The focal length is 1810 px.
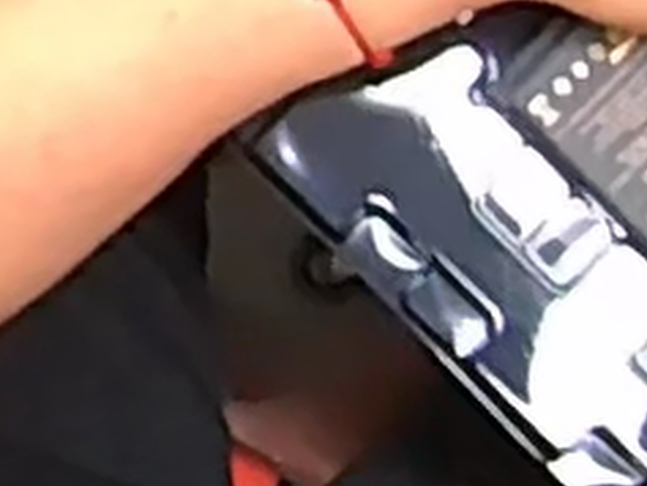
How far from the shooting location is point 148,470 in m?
0.65

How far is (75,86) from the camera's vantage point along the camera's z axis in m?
0.41

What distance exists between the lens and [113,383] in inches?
24.80

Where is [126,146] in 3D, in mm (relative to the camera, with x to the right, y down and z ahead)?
(-44, -22, 420)

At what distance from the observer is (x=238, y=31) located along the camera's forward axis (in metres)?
0.40

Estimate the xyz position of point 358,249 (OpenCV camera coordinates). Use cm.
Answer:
(0.9, 0.2, 44.9)

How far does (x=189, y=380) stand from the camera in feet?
2.15

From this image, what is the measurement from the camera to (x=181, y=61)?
40.6 centimetres

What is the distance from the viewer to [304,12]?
400mm

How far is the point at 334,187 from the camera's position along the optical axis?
43.8 cm

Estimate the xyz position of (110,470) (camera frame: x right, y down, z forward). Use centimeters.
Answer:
(-7.2, 7.8, 63.5)

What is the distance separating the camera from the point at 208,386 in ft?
2.16
